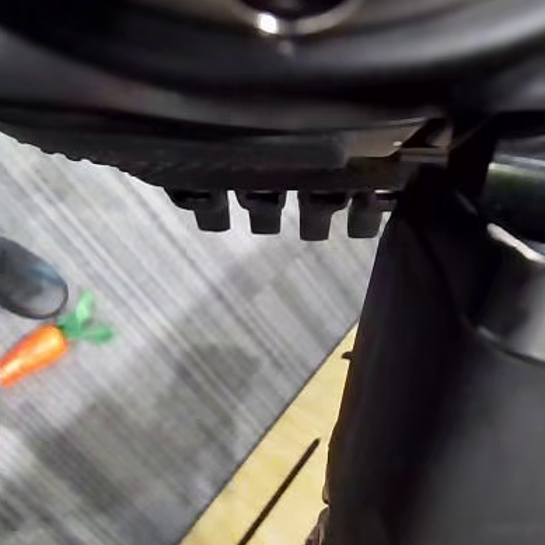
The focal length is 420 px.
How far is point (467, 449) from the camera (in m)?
0.051
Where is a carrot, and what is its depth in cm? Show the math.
Position in the image: (41, 348)
Opposite edges: (22, 339), (38, 371)
Span in the image = sqrt((38 - 22)**2 + (371 - 339)**2) = 36 px
Real span ~ 4.4 cm
Depth = focal length * real span / span in the image = 420 * 4.4 / 36 = 51.3 cm
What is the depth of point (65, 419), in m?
0.567
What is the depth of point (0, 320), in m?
0.528
